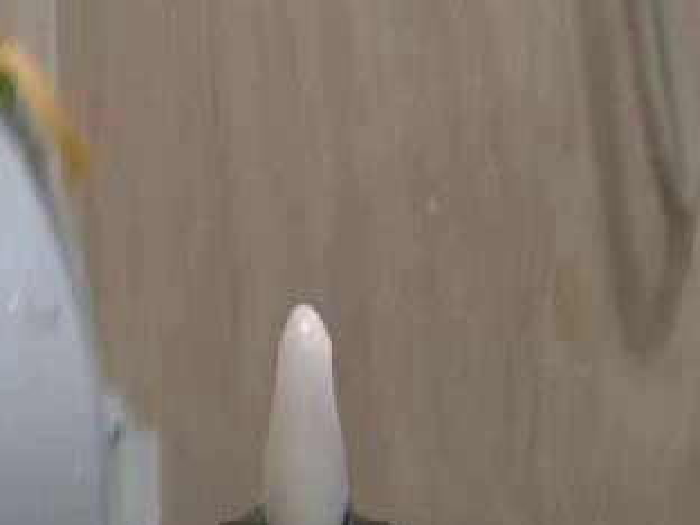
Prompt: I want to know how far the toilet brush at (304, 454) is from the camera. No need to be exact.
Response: around 19 centimeters

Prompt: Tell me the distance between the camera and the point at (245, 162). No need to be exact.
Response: around 78 centimeters

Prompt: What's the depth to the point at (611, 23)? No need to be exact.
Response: around 61 centimeters

